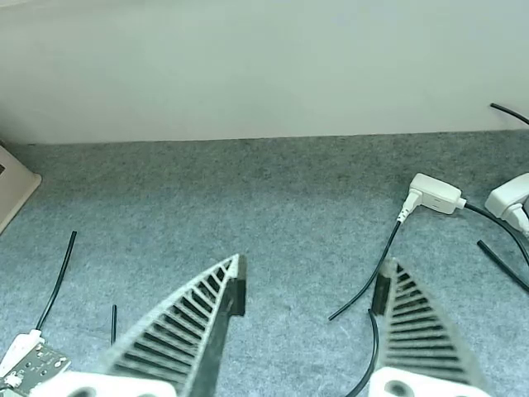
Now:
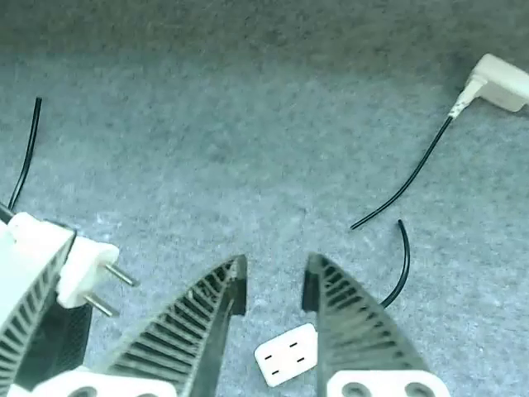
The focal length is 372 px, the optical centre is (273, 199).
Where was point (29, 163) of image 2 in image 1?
[59, 286]
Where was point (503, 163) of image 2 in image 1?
[449, 255]
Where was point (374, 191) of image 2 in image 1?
[346, 286]
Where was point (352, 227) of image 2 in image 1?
[329, 319]
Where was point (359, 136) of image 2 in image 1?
[330, 242]
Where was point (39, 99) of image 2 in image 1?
[74, 233]
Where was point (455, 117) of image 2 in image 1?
[402, 221]
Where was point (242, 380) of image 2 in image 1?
out of view
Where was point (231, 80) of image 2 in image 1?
[228, 207]
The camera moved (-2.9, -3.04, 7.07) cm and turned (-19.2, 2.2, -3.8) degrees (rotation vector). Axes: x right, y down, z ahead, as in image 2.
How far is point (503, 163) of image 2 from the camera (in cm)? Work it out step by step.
Same point in image 1: (449, 255)
Lens distortion: small
Corrected for the turn = (449, 255) rotated by (19.2, -2.2, 3.8) degrees = (432, 140)
Disparity in x = 432 − 503 = -71 px
Pixels from centre = 432 − 273 = 159 px
Depth = (focal length × move right − pixels from centre × move ahead) / disparity = (372 × (-2.9) − 159 × 7.07) / (-71) = (-1078.8 − 1124.13) / (-71) = -2202.93 / (-71) = 31.0 cm
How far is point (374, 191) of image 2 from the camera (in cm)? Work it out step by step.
Same point in image 1: (346, 286)
Lens distortion: small
Corrected for the turn = (346, 286) rotated by (19.2, -2.2, 3.8) degrees = (328, 164)
Disparity in x = 328 − 374 = -46 px
Pixels from centre = 328 − 273 = 55 px
Depth = (focal length × move right − pixels from centre × move ahead) / disparity = (372 × (-2.9) − 55 × 7.07) / (-46) = (-1078.8 − 388.85) / (-46) = -1467.65 / (-46) = 31.9 cm
